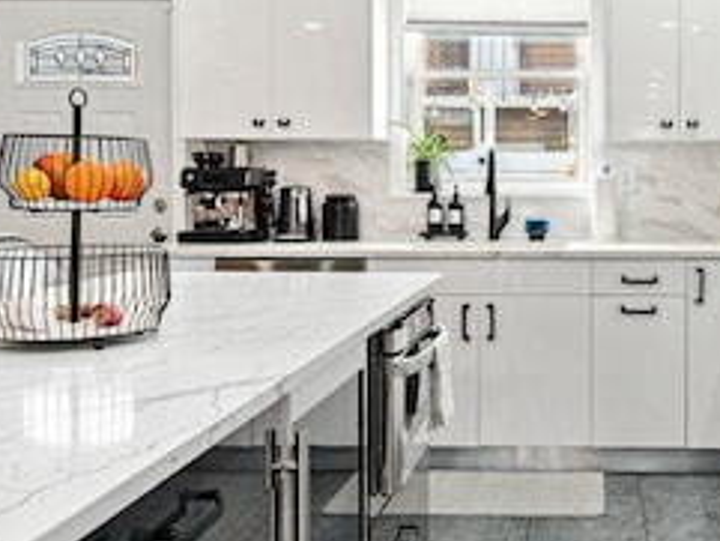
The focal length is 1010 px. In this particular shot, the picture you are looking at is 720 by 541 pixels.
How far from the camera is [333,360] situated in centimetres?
175

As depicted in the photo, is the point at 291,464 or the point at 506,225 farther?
the point at 506,225

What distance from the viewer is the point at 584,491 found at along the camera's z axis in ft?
12.5

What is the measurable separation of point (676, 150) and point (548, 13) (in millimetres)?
885

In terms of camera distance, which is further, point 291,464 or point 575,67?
point 575,67

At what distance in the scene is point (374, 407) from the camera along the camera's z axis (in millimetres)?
2172

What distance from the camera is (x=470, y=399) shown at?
413 cm

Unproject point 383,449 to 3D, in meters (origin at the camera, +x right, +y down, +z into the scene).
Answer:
(0.06, 0.38, 2.21)

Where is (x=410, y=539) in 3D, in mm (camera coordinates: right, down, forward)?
(142, 685, 2651)

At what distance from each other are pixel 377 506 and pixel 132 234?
125 inches

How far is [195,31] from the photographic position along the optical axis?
4635mm

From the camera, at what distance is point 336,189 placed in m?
4.89

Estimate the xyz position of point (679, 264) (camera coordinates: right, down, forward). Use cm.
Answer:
(128, -2, 391)

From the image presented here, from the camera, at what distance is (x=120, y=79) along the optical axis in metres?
5.08

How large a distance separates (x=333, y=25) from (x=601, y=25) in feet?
3.91

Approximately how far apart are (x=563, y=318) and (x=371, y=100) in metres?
1.29

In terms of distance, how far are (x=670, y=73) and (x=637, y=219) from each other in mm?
730

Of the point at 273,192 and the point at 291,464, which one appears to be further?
the point at 273,192

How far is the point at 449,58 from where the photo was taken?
189 inches

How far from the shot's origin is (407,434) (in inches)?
94.7

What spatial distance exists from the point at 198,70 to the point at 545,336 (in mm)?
1926
